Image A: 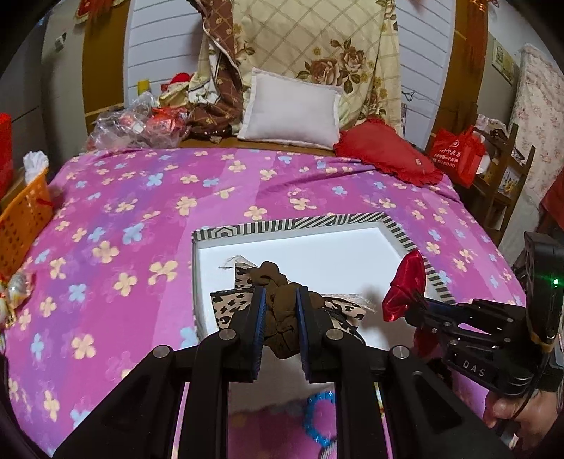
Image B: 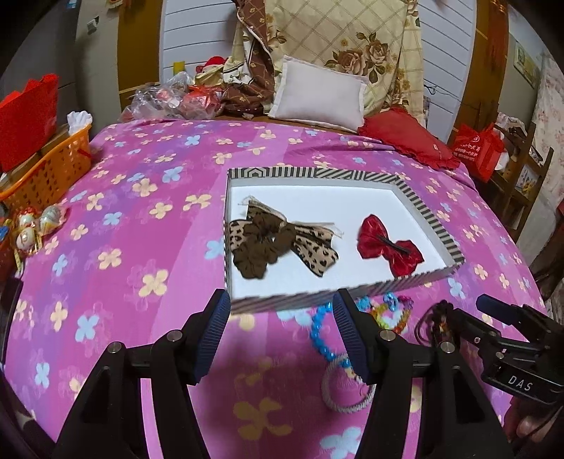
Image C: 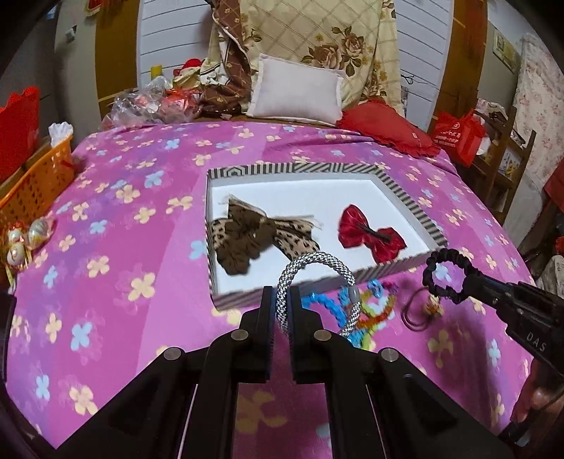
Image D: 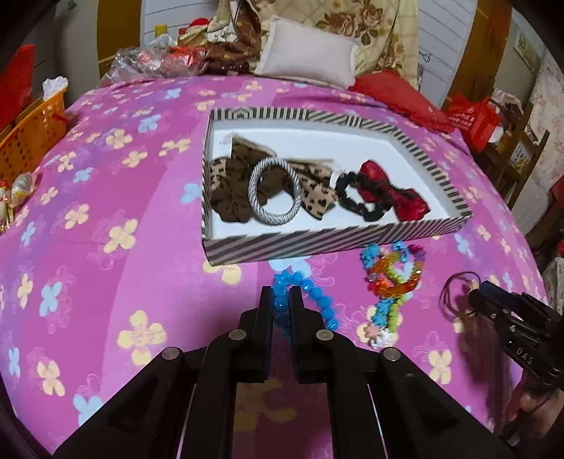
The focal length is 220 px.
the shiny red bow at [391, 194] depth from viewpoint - 21.1 centimetres
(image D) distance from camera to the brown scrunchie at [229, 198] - 18.2 centimetres
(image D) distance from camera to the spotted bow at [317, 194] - 19.5 centimetres
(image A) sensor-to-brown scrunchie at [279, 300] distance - 12.1 centimetres
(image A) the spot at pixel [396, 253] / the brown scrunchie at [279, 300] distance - 29.5 centimetres
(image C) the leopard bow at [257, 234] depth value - 24.1 centimetres
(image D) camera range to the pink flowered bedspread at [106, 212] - 17.2 centimetres
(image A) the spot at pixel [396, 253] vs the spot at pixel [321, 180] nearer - The spot at pixel [396, 253]
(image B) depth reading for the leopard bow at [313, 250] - 24.0 centimetres
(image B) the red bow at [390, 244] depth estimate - 26.3 centimetres
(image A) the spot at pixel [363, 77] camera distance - 71.1 centimetres
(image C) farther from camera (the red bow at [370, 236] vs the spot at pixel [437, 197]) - The spot at pixel [437, 197]
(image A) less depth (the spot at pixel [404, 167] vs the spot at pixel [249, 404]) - The spot at pixel [249, 404]
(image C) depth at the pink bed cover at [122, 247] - 23.9 centimetres
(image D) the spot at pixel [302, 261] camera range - 17.5 centimetres
